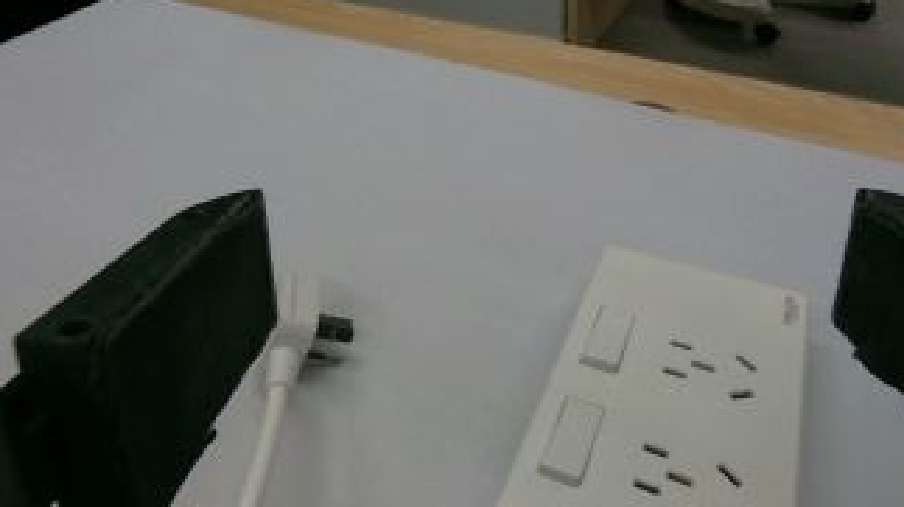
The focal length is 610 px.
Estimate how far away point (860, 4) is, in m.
1.768
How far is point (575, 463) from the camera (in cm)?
19.5
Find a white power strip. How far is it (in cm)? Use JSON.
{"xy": [667, 415], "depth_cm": 20.7}
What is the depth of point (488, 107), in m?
0.410
